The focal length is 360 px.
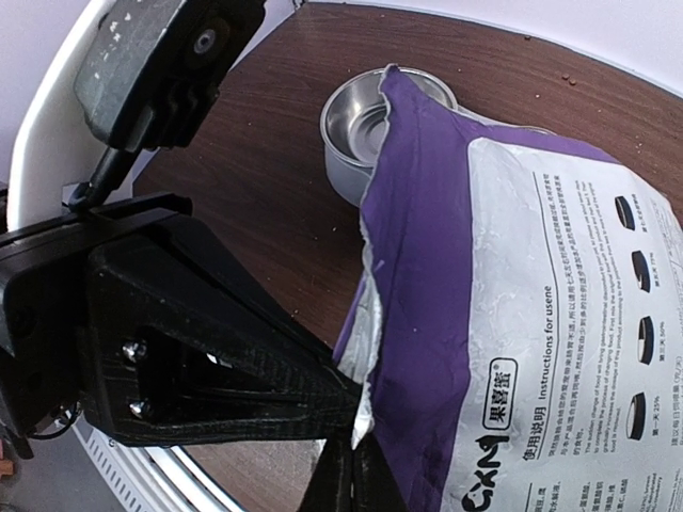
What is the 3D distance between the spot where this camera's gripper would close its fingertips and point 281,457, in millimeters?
249

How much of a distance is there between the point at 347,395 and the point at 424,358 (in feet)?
0.099

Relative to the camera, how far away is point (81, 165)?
83 mm

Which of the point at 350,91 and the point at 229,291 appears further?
the point at 350,91

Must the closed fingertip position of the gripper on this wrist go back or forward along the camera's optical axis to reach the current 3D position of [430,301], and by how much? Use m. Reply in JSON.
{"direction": "forward", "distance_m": 0.021}

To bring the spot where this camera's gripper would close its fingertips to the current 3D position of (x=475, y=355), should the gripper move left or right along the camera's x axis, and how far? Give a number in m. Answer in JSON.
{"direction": "right", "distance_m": 0.039}

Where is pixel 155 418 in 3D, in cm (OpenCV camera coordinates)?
(-5.6, 4.8, 8.7)

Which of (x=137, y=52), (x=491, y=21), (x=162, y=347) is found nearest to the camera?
(x=137, y=52)

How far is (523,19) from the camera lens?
43.3cm

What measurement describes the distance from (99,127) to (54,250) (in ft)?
0.098

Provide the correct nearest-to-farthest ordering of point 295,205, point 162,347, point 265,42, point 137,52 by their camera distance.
point 137,52 < point 162,347 < point 295,205 < point 265,42

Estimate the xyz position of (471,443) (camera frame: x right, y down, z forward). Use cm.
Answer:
(3.9, 5.9, 9.8)

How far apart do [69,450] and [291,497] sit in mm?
343

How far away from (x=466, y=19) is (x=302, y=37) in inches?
11.08

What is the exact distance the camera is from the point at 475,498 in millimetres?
93

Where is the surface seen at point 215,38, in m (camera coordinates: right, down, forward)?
(-0.033, -0.053, 0.075)

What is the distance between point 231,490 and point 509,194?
347mm

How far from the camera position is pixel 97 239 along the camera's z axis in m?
0.075

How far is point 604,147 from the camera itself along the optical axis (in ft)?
1.084

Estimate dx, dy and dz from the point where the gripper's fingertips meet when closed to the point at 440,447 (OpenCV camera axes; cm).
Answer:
(2.8, 0.6, 0.8)

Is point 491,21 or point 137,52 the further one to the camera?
point 491,21

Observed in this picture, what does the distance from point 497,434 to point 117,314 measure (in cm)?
11.3

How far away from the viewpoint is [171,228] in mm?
97

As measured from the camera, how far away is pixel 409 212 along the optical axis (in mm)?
122

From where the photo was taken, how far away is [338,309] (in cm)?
34.0

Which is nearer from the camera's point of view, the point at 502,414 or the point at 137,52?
the point at 137,52

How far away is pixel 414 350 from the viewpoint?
0.349 feet
